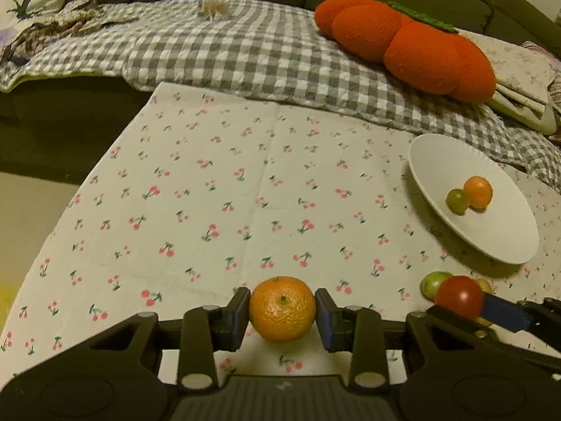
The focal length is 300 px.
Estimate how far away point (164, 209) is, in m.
0.260
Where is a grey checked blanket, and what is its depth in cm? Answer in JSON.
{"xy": [270, 53], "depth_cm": 38.9}
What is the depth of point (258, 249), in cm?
25.3
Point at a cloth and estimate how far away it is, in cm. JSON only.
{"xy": [217, 192], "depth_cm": 28.3}
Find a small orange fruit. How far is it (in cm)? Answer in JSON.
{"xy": [281, 303], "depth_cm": 13.6}
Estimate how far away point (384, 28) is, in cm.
35.6
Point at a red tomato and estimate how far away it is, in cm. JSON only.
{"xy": [459, 294], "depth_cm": 15.9}
